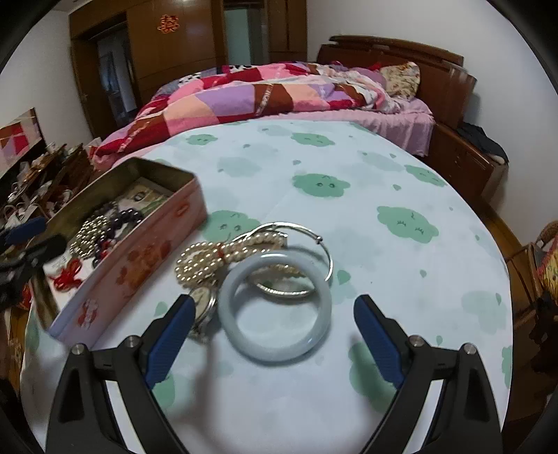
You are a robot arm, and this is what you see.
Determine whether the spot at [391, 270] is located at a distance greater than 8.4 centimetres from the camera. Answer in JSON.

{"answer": true}

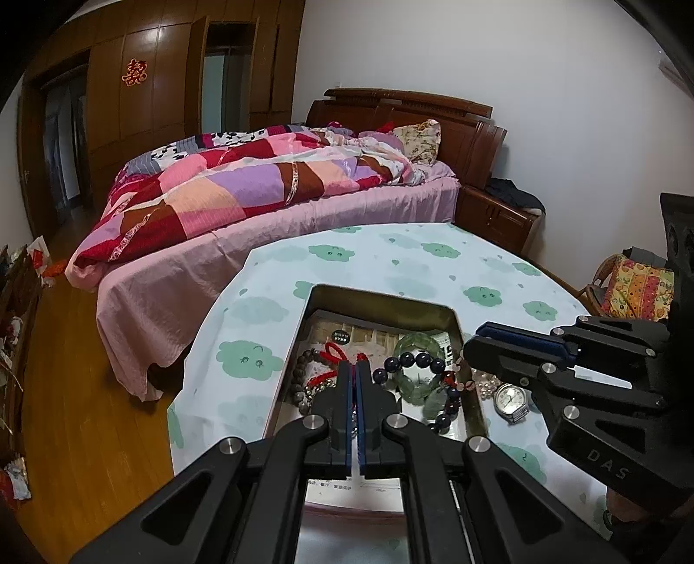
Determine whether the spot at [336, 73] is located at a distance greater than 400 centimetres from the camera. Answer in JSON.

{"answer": false}

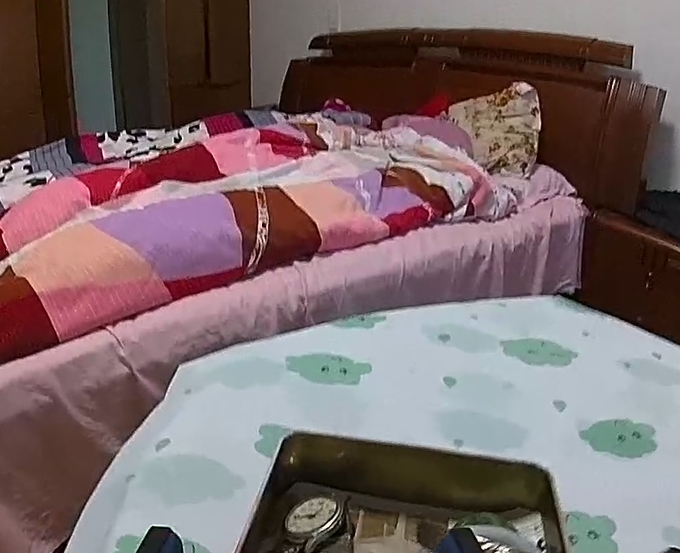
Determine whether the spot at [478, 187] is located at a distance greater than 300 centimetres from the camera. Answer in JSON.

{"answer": false}

